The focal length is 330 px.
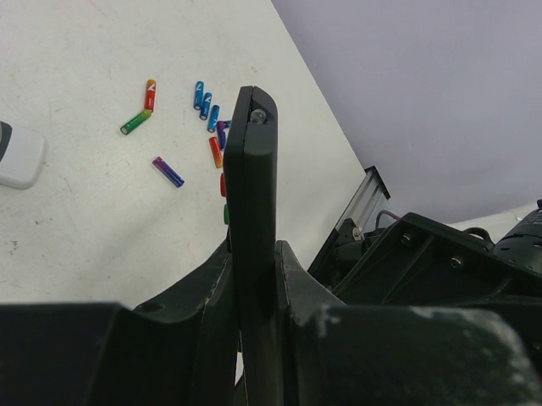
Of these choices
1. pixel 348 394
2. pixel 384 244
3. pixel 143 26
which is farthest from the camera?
pixel 143 26

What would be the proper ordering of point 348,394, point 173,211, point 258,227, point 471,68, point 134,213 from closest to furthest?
point 348,394
point 258,227
point 134,213
point 173,211
point 471,68

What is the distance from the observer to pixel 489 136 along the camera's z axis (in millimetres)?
648

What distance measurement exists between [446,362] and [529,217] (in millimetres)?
274

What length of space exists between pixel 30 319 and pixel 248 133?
6.7 centimetres

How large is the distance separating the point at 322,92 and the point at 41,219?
62.8 centimetres

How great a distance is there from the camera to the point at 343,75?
2.369 ft

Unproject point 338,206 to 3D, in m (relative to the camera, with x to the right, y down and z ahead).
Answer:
(0.135, 0.000, 0.655)

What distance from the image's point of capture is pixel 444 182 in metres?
0.740

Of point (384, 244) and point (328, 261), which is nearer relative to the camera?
point (384, 244)

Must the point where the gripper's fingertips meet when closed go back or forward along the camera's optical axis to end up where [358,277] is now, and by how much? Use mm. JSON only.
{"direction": "forward", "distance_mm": 38}

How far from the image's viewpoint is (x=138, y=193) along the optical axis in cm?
36.5

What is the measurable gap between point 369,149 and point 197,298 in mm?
762

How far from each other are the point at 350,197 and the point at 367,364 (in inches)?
27.23

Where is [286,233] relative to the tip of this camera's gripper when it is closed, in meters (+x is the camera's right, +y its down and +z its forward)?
(0.032, 0.024, 0.376)

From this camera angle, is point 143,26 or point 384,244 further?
point 143,26

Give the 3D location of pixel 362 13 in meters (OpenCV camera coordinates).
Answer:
(0.182, -0.377, 0.642)

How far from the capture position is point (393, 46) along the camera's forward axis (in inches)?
25.44

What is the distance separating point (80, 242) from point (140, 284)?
72mm

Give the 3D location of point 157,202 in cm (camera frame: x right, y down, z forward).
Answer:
(-12.7, -0.5, 38.0)

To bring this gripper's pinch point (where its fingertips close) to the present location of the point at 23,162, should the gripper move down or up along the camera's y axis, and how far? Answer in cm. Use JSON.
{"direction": "up", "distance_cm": 5.5}

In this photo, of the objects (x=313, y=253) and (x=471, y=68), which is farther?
(x=471, y=68)

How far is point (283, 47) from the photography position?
661 millimetres

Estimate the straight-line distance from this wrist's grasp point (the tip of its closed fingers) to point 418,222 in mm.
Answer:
98

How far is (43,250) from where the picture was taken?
0.947 ft

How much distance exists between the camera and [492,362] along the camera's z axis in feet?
0.106

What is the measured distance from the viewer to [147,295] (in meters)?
0.345
